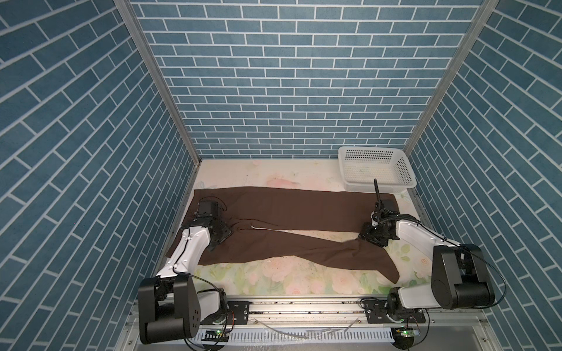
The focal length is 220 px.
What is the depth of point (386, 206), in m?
0.751
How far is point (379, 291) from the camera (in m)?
0.805
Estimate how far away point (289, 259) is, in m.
0.878
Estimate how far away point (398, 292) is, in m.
0.660
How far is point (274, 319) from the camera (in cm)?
74.4
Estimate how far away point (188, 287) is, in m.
0.421
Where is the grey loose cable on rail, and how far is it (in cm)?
(358, 318), 74.3 cm
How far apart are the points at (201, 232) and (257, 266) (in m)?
0.364
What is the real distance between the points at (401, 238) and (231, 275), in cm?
62.6
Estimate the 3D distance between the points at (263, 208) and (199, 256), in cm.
50.2
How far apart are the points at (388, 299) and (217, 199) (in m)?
0.663
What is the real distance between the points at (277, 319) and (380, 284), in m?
0.403
